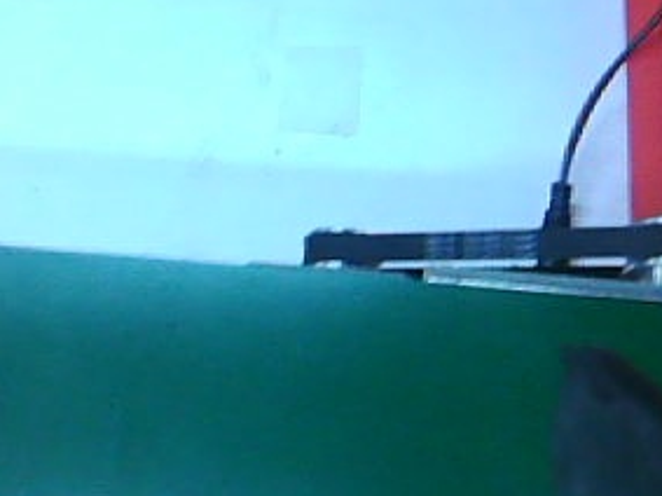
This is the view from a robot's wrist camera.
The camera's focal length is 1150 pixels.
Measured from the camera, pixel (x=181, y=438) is 307 mm away.
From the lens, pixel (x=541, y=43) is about 440 mm away.
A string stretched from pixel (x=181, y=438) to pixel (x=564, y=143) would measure 189 mm.
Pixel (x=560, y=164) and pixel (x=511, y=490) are 152 mm apart.
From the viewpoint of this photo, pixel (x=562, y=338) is 314 mm away.
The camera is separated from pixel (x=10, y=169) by 424 mm.
